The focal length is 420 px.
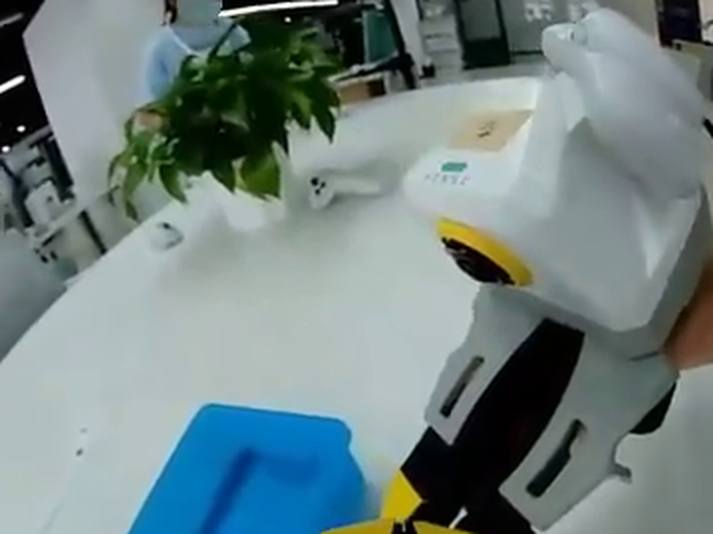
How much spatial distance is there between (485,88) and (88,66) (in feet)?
8.625

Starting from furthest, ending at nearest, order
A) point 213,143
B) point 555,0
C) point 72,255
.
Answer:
point 555,0, point 72,255, point 213,143

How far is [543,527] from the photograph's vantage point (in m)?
0.096

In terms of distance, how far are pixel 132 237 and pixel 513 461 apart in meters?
1.089

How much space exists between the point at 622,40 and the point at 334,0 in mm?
5519

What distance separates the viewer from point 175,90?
58.7cm

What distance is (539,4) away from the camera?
4119 mm

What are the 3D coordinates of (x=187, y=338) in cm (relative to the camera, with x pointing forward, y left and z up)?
(46.7, 20.2, -8.0)

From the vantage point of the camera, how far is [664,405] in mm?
98

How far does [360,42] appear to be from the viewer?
1.597m

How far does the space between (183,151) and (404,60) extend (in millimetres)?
1407

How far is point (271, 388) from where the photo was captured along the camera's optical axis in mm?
351

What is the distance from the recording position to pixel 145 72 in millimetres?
1267

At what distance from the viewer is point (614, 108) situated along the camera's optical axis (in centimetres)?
6.8

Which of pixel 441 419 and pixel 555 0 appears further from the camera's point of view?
pixel 555 0

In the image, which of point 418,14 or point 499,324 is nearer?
point 499,324

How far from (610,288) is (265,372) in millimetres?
338

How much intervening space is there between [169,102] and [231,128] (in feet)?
0.482

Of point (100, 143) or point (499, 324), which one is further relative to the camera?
point (100, 143)

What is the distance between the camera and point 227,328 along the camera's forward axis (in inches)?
17.93

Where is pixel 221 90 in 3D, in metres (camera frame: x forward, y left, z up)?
(0.509, 0.184, 0.238)

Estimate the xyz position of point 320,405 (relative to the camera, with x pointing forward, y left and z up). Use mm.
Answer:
(316, 29, -108)

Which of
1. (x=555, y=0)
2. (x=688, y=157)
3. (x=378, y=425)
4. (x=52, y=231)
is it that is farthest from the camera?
(x=555, y=0)
